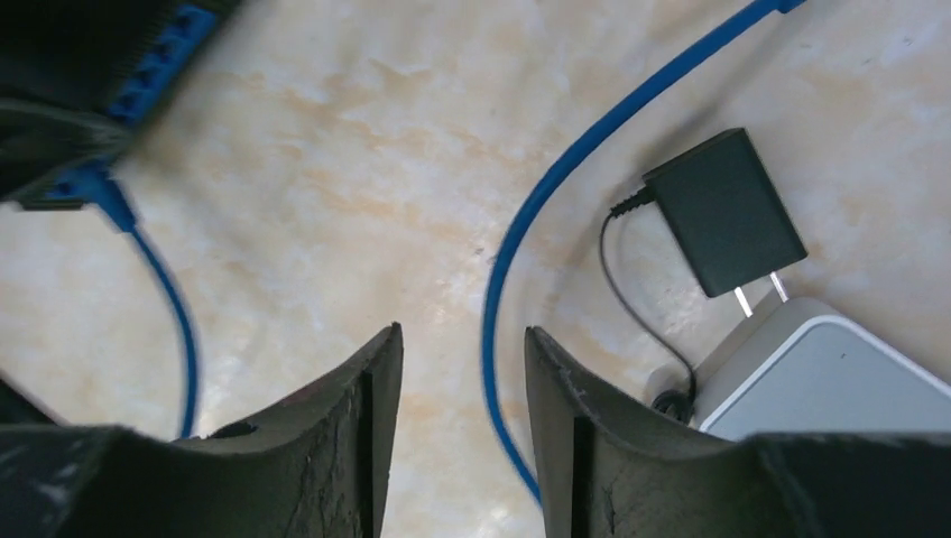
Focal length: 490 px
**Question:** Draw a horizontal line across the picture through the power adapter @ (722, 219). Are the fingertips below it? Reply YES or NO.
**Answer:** YES

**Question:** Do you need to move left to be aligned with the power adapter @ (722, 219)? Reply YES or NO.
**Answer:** NO

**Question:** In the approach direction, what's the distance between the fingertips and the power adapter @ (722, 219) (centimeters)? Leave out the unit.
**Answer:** 3.7

